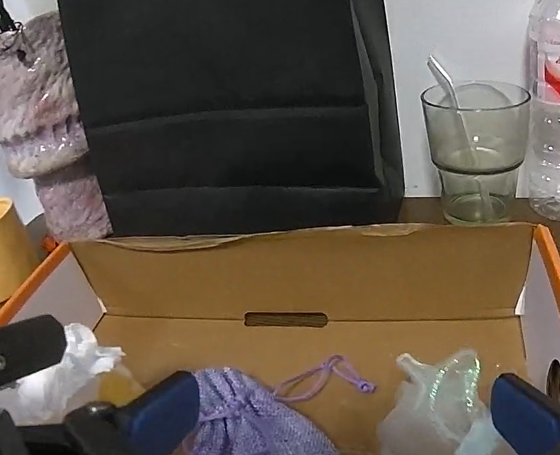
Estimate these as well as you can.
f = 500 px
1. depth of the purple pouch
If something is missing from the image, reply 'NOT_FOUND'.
212 millimeters
